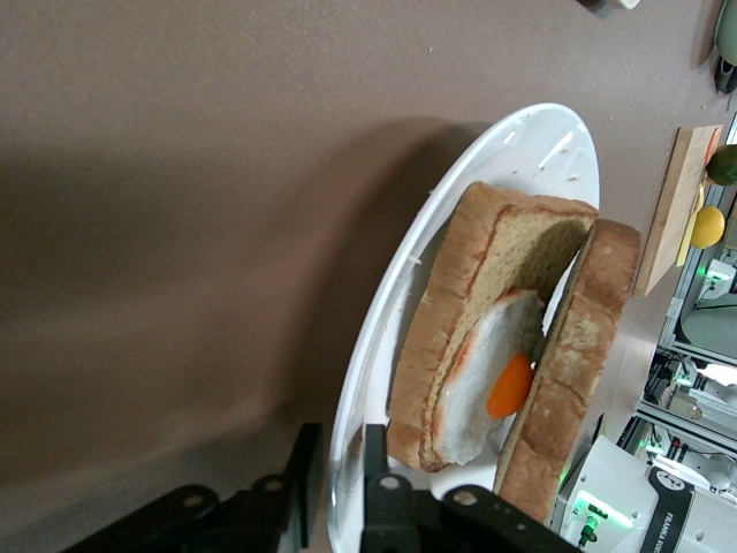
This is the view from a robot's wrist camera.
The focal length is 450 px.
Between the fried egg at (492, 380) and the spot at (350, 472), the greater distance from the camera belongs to the fried egg at (492, 380).
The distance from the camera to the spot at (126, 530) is 9.9cm.
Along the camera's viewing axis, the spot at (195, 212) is 11.2cm out.
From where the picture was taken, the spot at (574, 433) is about 16.3cm away.
